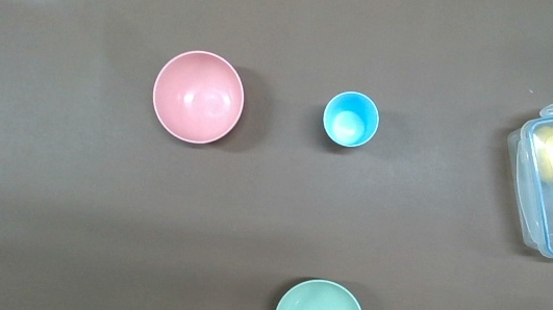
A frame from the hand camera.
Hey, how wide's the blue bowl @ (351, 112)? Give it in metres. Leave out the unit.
0.08
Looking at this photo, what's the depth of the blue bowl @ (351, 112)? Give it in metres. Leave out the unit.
0.63
